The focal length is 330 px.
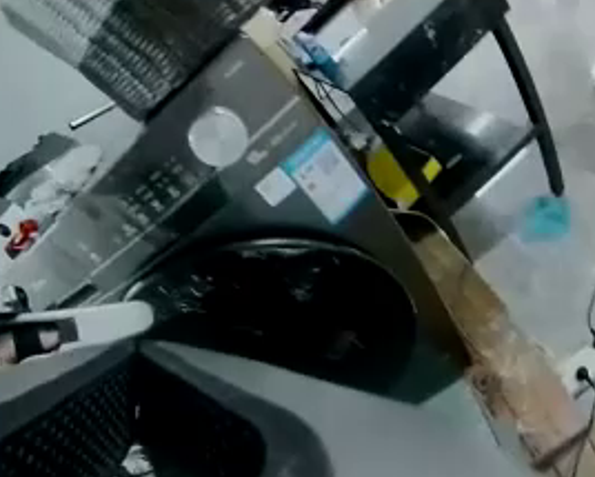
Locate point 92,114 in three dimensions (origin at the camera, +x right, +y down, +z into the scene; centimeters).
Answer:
(-70.2, -43.7, 97.0)

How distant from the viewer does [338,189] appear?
0.44 m

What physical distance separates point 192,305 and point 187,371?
364mm

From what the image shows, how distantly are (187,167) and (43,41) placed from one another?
0.31 meters

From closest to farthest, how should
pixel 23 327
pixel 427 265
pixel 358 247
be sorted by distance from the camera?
pixel 23 327
pixel 358 247
pixel 427 265

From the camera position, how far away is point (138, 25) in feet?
1.05

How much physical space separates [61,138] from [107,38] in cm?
124.8

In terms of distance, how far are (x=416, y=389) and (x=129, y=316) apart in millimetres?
691

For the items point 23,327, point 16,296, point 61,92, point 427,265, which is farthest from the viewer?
point 61,92

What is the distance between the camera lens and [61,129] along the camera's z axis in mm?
1388

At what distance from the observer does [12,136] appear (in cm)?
129.0

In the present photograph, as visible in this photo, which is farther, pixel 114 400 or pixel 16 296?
pixel 16 296

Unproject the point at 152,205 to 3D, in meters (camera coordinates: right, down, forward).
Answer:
(-0.175, -0.038, 0.387)

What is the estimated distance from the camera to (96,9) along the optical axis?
295 mm

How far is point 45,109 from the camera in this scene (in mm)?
1297

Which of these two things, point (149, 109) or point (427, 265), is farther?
point (427, 265)

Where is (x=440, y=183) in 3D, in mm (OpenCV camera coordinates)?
(452, -157, 1107)

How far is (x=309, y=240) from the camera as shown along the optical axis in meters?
0.46

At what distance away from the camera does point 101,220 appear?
38.3 centimetres

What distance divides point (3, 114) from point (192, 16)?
1.71 metres

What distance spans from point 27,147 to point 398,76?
1783mm

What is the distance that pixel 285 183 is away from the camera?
414 mm
